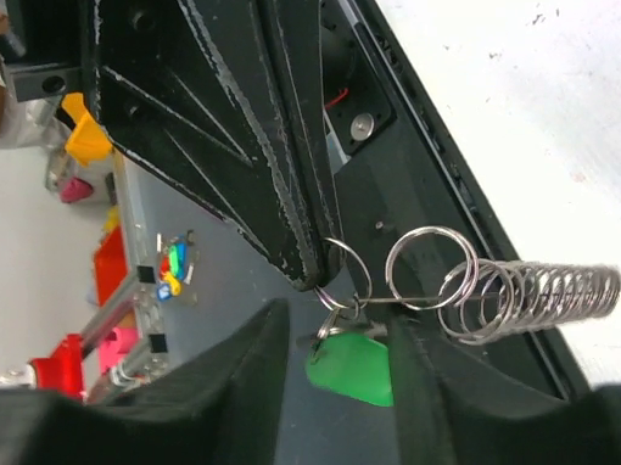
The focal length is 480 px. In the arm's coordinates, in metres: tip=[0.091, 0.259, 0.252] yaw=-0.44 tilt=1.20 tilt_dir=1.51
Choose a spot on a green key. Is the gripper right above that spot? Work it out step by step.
Green key: at (351, 367)
Going straight down, the gripper lands at: (588, 325)
Offset right in the image ≈ 0.011 m (measured in the arm's xy plane; from this camera angle, the point appears left of the landing spot)
Offset up in the image ≈ -0.017 m
Image right, in the arm's axes = (cos(yaw), sin(yaw)) = (cos(-0.44), sin(-0.44)) = (0.905, -0.426)
Image up, in the arm's axes = (-sin(yaw), cos(yaw)) = (0.426, 0.905)
Move = offset right × image right + offset up × image up = 0.011 × (0.905, -0.426) + (-0.017) × (0.426, 0.905) = (0.003, -0.020) m
Goal = tip + move = (0.091, 0.259) + (0.003, -0.020) = (0.094, 0.239) m
Length of the move = √(0.003² + (-0.020)²) = 0.02022 m
Lined up (within 0.02 m)? 0.02022 ≥ 0.02, so no
